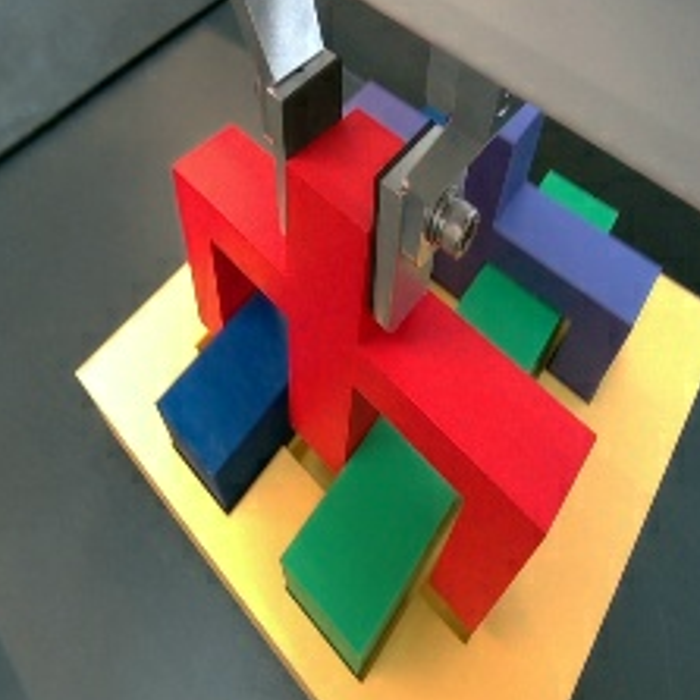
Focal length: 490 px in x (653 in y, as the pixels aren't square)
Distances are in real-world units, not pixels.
| Euclidean distance the spot at pixel (x=406, y=340) to the spot at pixel (x=312, y=262) | 1.3 inches |
| Euclidean distance the spot at pixel (x=193, y=585) to the spot at pixel (x=7, y=610) | 3.7 inches |
| Euclidean distance the spot at pixel (x=309, y=343) to the spot at pixel (x=284, y=287) | 0.7 inches |
